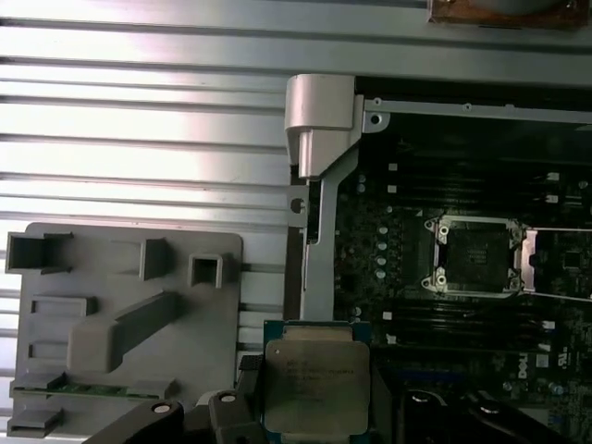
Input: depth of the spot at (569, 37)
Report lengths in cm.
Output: Depth: 37.1 centimetres.
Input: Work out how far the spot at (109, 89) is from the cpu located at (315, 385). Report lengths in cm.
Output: About 36.5 centimetres, straight-line.
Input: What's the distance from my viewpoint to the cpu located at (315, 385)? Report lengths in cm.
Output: The cpu located at (315, 385) sits about 14.8 centimetres away.
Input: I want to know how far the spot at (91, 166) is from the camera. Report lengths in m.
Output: Around 0.373 metres.
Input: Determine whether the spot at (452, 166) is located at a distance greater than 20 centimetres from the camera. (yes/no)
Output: Yes.
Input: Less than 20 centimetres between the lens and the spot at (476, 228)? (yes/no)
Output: No.
